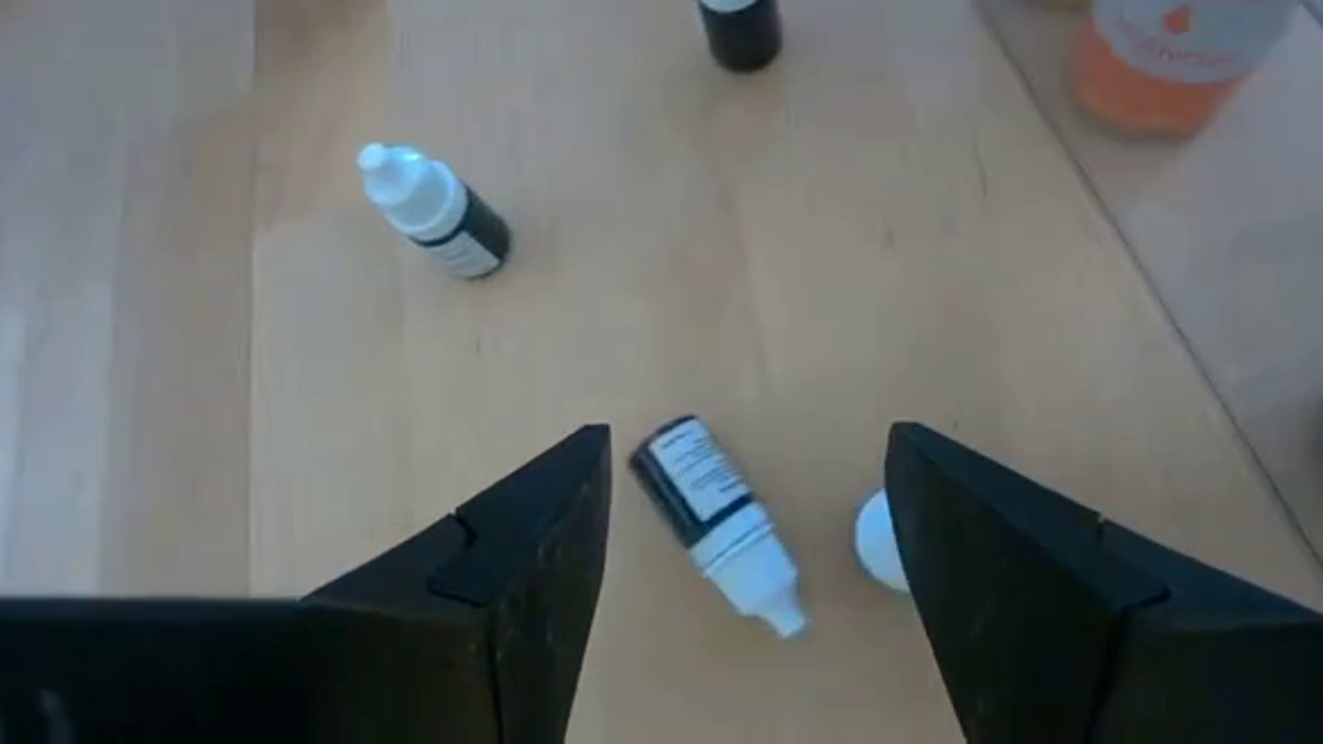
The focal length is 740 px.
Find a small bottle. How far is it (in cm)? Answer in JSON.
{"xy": [690, 480], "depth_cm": 15.0}
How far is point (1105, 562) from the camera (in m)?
0.067
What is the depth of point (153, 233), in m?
0.232
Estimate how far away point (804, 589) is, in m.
0.157
